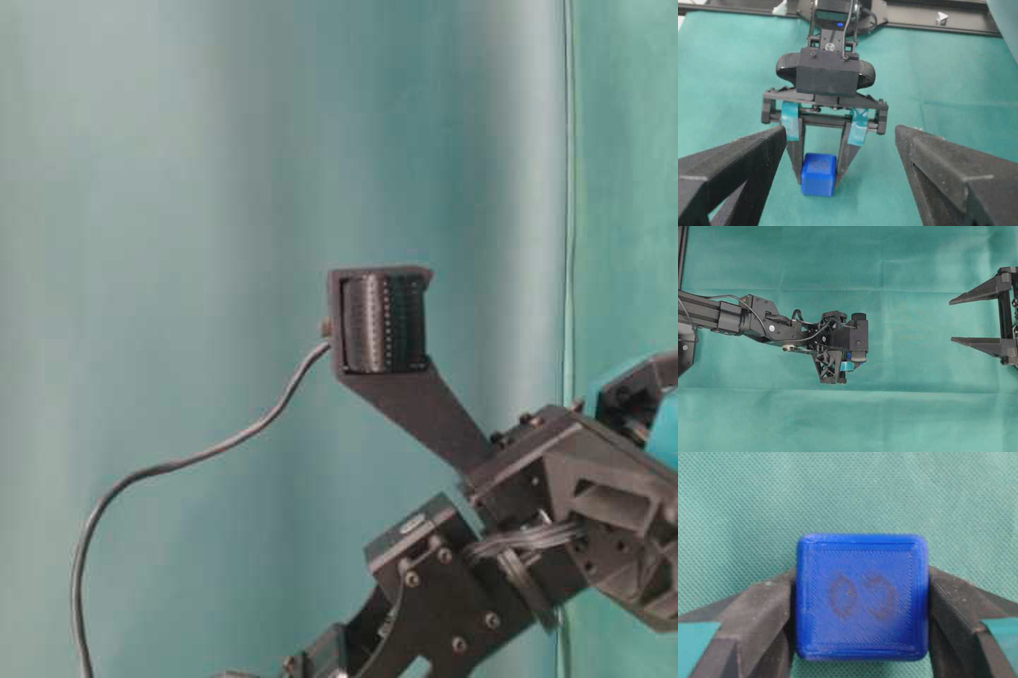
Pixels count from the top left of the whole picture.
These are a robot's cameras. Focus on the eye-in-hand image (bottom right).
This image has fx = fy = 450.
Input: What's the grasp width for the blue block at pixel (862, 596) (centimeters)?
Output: about 3.9 cm
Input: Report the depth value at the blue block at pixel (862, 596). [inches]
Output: about 5.2 in
